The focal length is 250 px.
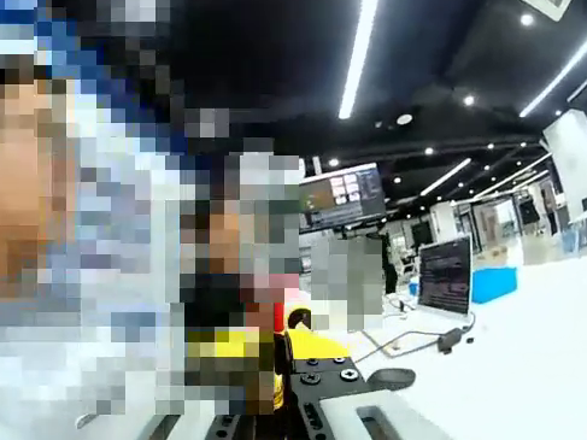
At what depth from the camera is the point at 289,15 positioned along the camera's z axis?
1.737m

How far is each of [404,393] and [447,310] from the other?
16.99 inches

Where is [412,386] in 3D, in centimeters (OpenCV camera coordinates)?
(23.5, 32.3, 37.5)

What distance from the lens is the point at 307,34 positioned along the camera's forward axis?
1.977m

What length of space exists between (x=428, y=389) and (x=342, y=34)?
2.701 m

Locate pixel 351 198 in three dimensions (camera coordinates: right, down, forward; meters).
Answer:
(0.390, -0.143, 1.680)

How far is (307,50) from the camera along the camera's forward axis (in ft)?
7.147

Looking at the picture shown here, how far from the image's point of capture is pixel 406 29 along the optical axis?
6.457 ft

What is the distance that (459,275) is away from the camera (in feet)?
2.101

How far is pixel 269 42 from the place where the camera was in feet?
6.690

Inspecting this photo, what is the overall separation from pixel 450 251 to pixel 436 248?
0.295 feet

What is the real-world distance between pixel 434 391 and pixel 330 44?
273.4cm

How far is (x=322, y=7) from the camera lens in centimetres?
167.6

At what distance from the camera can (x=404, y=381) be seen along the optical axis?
1.312 ft

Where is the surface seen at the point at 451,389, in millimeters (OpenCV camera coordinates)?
(280, 299, 306)

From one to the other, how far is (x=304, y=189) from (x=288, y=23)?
63.02 inches

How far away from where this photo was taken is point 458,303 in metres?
0.620
